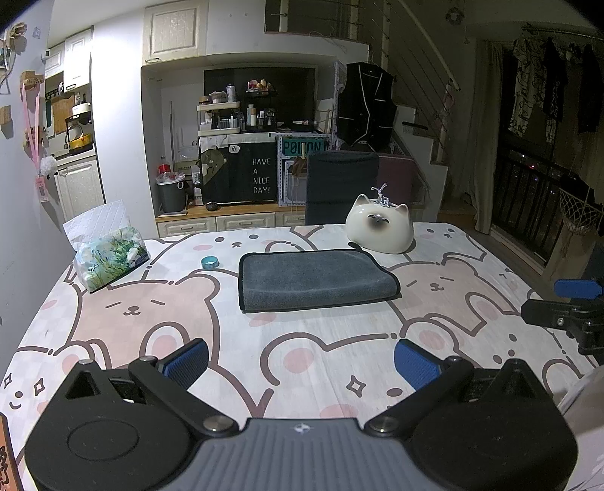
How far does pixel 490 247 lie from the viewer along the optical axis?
2.390m

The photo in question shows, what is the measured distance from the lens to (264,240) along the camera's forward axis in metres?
0.703

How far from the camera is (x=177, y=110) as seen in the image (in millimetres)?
1978

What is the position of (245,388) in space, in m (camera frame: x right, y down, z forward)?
(-0.074, 0.152, 0.355)

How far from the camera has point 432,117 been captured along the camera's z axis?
2003mm

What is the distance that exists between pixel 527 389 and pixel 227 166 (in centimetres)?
227.1

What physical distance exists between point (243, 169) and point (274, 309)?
187.3 cm

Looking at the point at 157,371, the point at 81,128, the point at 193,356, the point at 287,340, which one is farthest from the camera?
the point at 81,128

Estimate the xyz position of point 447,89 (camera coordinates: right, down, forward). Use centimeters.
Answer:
(129.9, -165.4, 185.1)

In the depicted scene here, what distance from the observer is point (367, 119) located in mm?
1878

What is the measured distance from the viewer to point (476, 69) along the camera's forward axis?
6.589 ft

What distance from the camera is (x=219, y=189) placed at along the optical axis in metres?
2.142

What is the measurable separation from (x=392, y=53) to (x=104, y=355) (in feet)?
8.323

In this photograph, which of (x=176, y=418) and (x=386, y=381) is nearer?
(x=176, y=418)

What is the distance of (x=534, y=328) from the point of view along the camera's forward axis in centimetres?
44.4

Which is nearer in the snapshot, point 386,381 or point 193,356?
point 193,356

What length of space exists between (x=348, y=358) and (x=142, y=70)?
7.361 feet

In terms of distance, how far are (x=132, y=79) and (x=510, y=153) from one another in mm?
3527

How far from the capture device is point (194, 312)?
47.3 cm

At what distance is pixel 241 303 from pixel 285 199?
187.7 centimetres

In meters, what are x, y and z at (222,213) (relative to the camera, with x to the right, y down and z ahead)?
(-0.628, -0.504, 2.171)

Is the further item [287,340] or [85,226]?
[85,226]

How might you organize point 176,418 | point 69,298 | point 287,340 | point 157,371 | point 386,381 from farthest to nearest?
point 69,298 > point 287,340 > point 386,381 > point 157,371 > point 176,418
